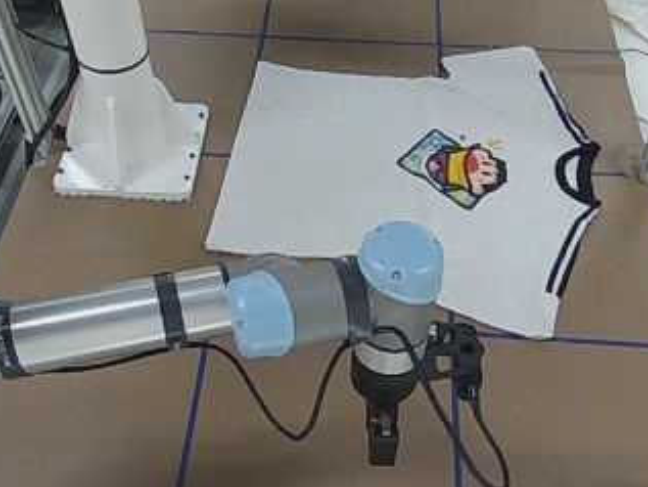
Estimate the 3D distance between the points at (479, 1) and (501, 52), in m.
0.207
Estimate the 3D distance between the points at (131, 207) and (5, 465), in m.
0.535
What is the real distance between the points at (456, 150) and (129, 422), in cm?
83.4
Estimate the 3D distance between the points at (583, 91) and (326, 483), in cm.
106.9
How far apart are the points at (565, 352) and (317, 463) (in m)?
0.447
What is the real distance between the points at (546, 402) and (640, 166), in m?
0.562
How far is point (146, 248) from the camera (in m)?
1.344
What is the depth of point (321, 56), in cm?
167.9
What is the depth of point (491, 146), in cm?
149.4
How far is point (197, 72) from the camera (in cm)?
163.3
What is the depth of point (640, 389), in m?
1.176
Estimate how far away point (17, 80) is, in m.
1.335
